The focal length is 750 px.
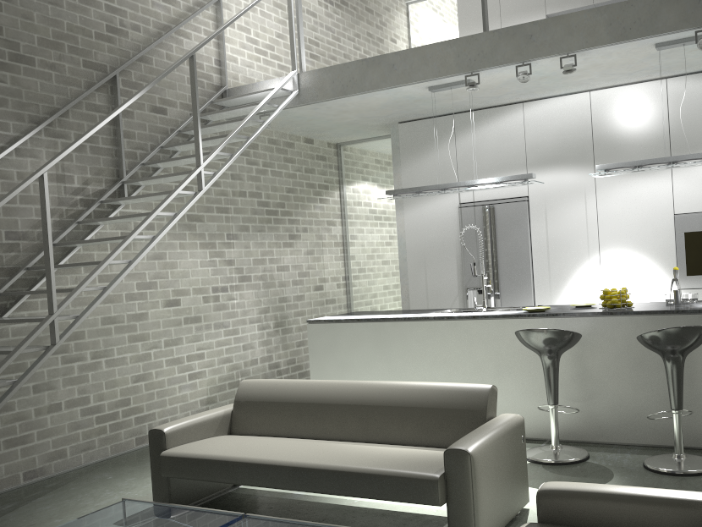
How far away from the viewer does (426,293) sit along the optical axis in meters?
8.22

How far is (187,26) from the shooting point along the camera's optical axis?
7.27m

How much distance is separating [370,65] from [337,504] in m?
3.98

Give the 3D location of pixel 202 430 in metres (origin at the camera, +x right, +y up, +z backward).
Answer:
(-0.94, -1.05, -4.74)

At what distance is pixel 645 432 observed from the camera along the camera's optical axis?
5283mm

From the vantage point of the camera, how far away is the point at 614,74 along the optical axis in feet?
22.0

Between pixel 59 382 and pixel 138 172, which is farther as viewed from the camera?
pixel 138 172

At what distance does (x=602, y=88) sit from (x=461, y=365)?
3217 mm

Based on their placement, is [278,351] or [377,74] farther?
[278,351]

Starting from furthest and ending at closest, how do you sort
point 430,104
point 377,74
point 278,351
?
point 278,351 → point 430,104 → point 377,74

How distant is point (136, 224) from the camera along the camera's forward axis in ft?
21.5

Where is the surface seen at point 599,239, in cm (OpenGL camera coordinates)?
(242, 23, -726)

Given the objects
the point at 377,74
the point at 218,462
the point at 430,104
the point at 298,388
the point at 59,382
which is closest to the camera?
the point at 218,462

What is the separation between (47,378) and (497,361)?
3.44m

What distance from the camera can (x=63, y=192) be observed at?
5926 millimetres

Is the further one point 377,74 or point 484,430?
point 377,74

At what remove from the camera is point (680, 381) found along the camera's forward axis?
4705mm

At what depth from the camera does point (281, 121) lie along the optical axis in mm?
7923

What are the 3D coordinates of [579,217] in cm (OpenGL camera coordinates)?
(226, 45, -735)

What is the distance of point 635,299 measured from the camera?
280 inches

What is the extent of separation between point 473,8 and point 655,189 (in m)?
4.30

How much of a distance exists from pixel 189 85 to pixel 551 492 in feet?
18.5

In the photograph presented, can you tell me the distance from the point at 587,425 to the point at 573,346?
0.77 meters
